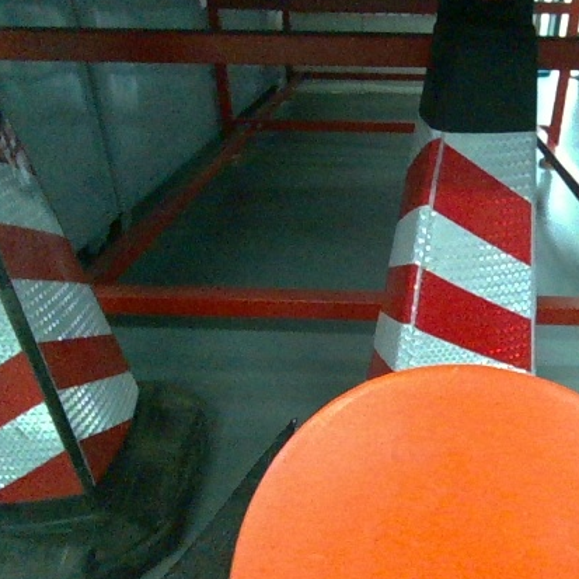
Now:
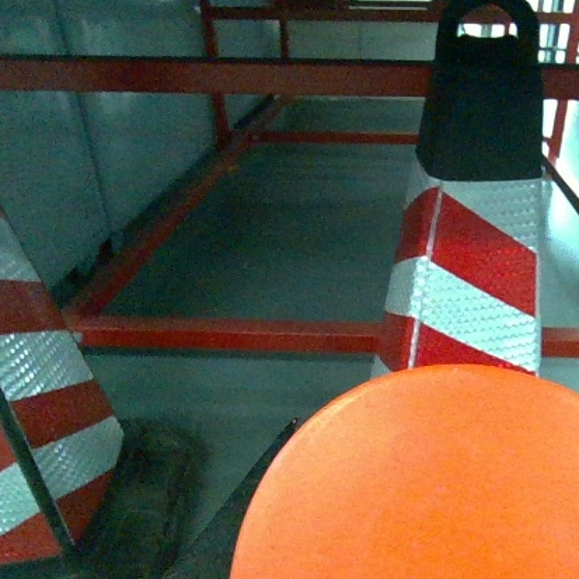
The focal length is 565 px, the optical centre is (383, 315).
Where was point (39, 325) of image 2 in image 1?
[63, 277]
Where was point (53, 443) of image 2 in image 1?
[77, 387]
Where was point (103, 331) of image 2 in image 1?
[115, 299]
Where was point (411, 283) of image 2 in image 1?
[415, 232]
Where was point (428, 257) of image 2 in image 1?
[430, 206]
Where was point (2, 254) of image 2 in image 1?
[30, 205]
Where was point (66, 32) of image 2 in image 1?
[78, 15]
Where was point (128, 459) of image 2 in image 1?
[143, 414]
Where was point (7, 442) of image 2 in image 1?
[36, 381]
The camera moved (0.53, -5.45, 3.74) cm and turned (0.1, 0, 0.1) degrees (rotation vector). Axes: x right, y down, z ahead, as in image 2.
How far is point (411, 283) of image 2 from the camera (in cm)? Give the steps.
Same point in image 1: (415, 232)
Lens distortion: small
Without the rotation = (415, 232) rotated by (-0.1, 0, -0.1) degrees = (415, 233)
Disparity in y = 233 - 283 = -50 px
Pixels from centre = 233 - 315 = -82 px
Depth = (focal length * move down - pixels from centre * move ahead) / disparity = (565 * (-5.45) - (-82) * 3.74) / (-50) = (-3079.25 - (-306.68)) / (-50) = -2772.57 / (-50) = 55.5 cm
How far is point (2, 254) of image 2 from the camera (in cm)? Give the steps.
Same point in image 1: (30, 205)
Lens distortion: small
Without the rotation = (30, 205) rotated by (-0.1, 0, -0.1) degrees = (30, 207)
Disparity in y = 207 - 254 = -47 px
Pixels from centre = 207 - 315 = -108 px
Depth = (focal length * move down - pixels from centre * move ahead) / disparity = (565 * (-5.45) - (-108) * 3.74) / (-47) = (-3079.25 - (-403.92)) / (-47) = -2675.33 / (-47) = 56.9 cm
